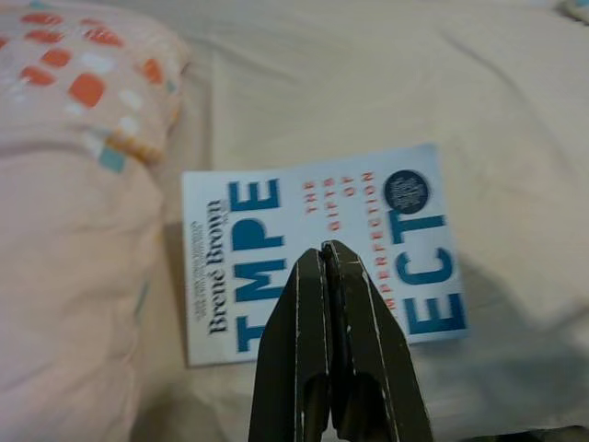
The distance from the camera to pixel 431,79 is 20.3 inches.
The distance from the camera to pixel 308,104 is 18.9 inches.
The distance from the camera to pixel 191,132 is 17.5 inches.
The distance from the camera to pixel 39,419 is 6.7 inches.
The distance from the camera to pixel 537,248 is 12.3 inches.
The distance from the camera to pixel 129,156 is 11.7 inches.
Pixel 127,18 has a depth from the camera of 17.6 inches.
